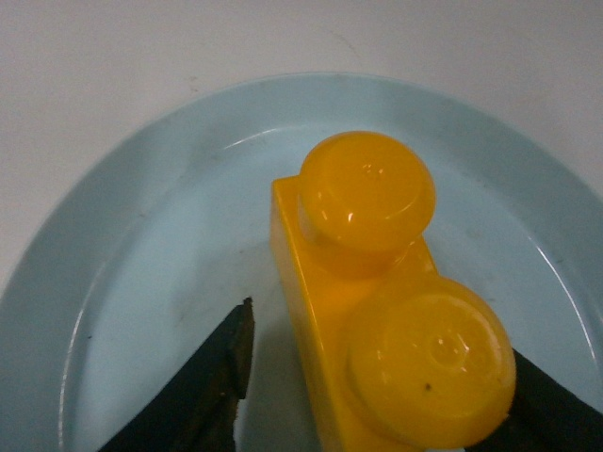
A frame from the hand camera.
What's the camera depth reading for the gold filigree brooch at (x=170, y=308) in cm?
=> No gold filigree brooch in view
Which of these is closer to the viewer: the surface at (x=435, y=345) or the surface at (x=474, y=81)?
=> The surface at (x=435, y=345)
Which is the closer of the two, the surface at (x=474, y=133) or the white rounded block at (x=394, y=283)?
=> White rounded block not found
At which pixel can you see a pale blue plate, and how far away, in cm?
=> (x=142, y=282), 11.2 cm
I'm trying to figure out if the orange-yellow two-stud block at (x=376, y=300) or the surface at (x=131, y=286) is closer to the camera. Which?
=> The orange-yellow two-stud block at (x=376, y=300)
